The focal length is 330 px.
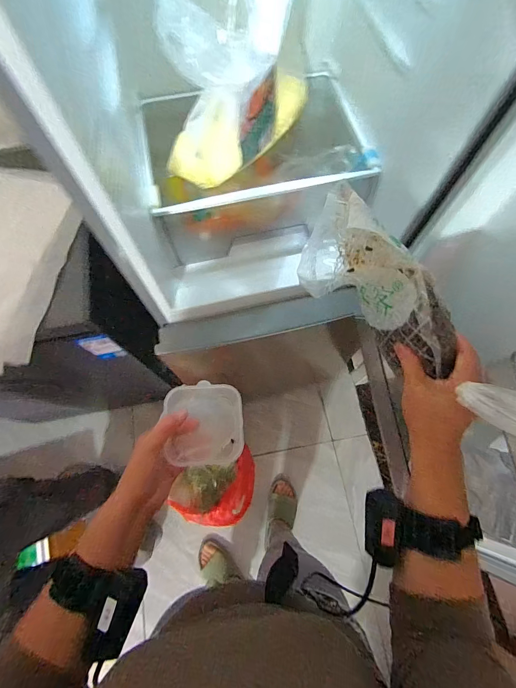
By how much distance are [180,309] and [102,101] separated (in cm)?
34.9

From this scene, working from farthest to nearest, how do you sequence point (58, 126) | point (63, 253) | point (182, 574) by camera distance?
point (182, 574) → point (63, 253) → point (58, 126)

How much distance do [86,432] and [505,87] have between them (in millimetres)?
1663

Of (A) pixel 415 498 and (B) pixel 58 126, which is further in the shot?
(A) pixel 415 498

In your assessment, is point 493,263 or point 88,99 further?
point 493,263

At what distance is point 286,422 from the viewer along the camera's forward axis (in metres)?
1.430

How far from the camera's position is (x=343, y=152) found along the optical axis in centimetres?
66.2

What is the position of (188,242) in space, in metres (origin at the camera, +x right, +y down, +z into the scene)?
(-0.151, -0.219, 0.710)

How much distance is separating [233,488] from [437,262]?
935 millimetres

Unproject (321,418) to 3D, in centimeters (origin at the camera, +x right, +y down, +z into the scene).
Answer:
(27.8, 32.2, 142.8)

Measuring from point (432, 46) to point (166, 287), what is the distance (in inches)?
21.63

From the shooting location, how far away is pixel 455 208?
0.411m

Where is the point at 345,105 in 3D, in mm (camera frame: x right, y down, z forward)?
(176, -481, 662)

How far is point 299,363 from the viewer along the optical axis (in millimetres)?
1444

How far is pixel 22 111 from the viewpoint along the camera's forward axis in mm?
275

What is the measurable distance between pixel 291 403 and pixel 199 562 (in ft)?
2.295

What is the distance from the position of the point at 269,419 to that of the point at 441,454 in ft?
3.655

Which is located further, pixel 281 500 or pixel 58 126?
pixel 281 500

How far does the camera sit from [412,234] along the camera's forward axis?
0.560m

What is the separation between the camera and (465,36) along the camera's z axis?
37.9cm

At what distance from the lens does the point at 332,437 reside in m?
1.407

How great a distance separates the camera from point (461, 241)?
44.2 centimetres

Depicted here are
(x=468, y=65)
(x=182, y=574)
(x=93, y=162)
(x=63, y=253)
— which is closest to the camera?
(x=93, y=162)
